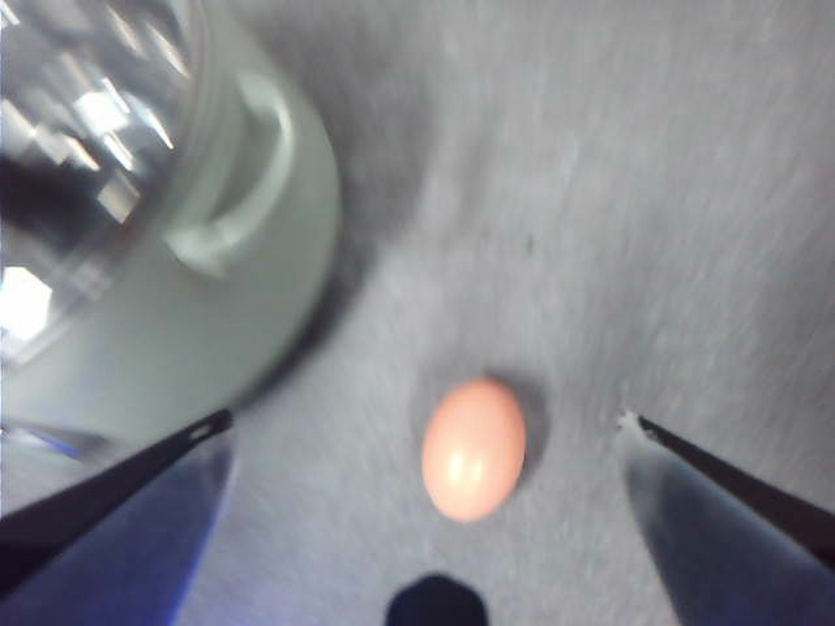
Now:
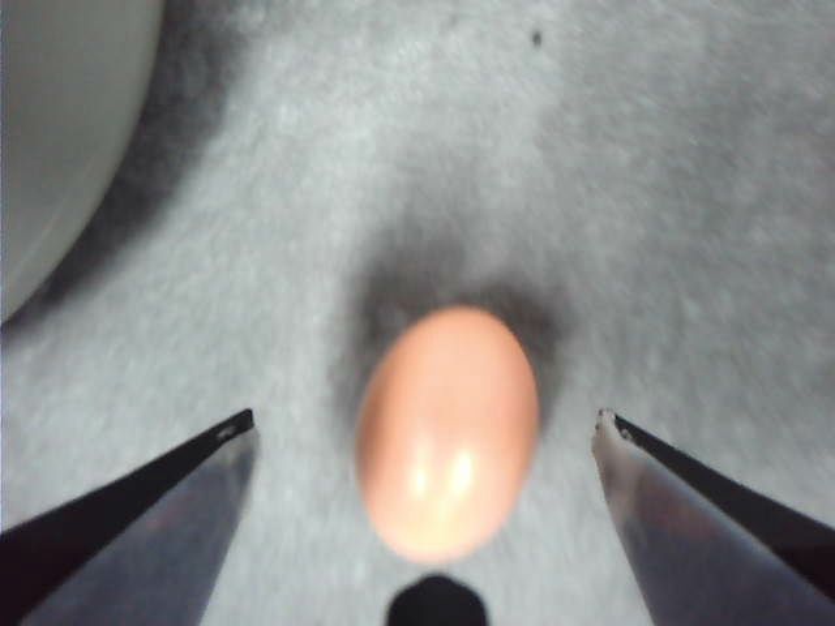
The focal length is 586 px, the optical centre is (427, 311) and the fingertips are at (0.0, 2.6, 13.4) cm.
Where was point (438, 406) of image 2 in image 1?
[466, 432]
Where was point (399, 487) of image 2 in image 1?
[445, 483]
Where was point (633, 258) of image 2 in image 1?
[588, 358]
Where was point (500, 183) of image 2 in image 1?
[510, 320]
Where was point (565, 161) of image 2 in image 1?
[547, 307]
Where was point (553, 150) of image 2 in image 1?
[540, 302]
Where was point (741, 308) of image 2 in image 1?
[654, 384]
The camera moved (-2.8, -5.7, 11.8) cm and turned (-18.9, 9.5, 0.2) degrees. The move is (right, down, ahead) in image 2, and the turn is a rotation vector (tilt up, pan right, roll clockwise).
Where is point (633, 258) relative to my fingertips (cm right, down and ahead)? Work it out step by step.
In image 1: (588, 358)
Lens distortion: small
Without the rotation = (588, 358) rotated by (18.9, -9.5, -0.2) degrees = (489, 162)
Parallax in x = 489 − 633 = -144 px
Pixels from centre = 489 − 427 = 62 px
Depth = (focal length × move right − pixels from centre × move ahead) / parallax = (586 × (-2.8) − 62 × 11.8) / (-144) = (-1640.8 − 731.6) / (-144) = -2372.4 / (-144) = 16.5 cm
Right of the camera = (x − centre x) × depth / focal length = (633 − 427) × 16.5 / 586 = 5.8 cm
Down from the camera = (y − centre y) × depth / focal length = (258 − 311) × 16.5 / 586 = -1.5 cm
Offset = (right, down, depth) − fingertips = (5.8, -1.5, 16.5) − (0.0, 2.6, 13.4) = (5.8, -4.1, 3.1) cm
Between the fingers? no
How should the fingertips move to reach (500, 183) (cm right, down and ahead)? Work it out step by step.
In image 1: (510, 320)
Lens distortion: small
Without the rotation = (510, 320) rotated by (18.9, -9.5, -0.2) degrees = (413, 121)
Parallax in x = 413 − 500 = -87 px
Pixels from centre = 413 − 427 = -14 px
Depth = (focal length × move right − pixels from centre × move ahead) / parallax = (586 × (-2.8) − (-14) × 11.8) / (-87) = (-1640.8 − (-165.2)) / (-87) = -1475.6 / (-87) = 17.0 cm
Right of the camera = (x − centre x) × depth / focal length = (500 − 427) × 17.0 / 586 = 2.1 cm
Down from the camera = (y − centre y) × depth / focal length = (183 − 311) × 17.0 / 586 = -3.7 cm
Offset = (right, down, depth) − fingertips = (2.1, -3.7, 17.0) − (0.0, 2.6, 13.4) = (2.1, -6.3, 3.6) cm
Between the fingers? no
